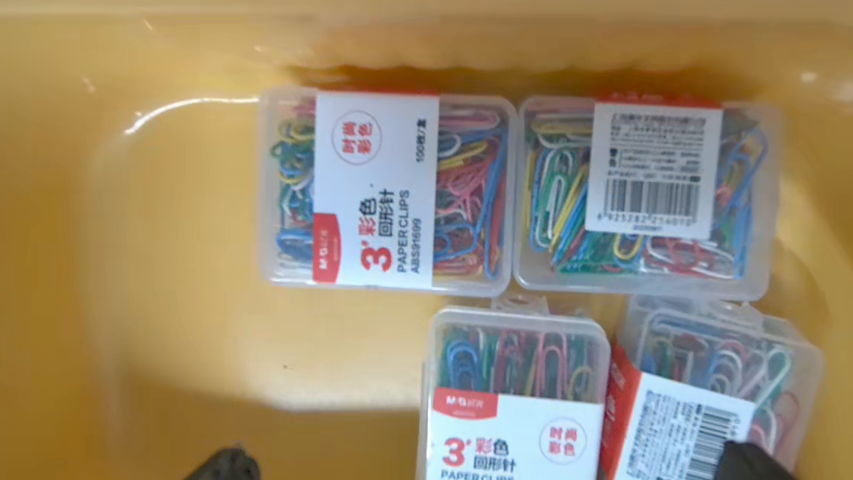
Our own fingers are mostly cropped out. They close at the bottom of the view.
Q: In the left-right direction, how far is the storage box located at [1, 205] from the fingers?
A: left 12.7 cm
Q: What distance along the pointing axis separates the jaws from the storage box located at [1, 205]?
A: 5.1 cm
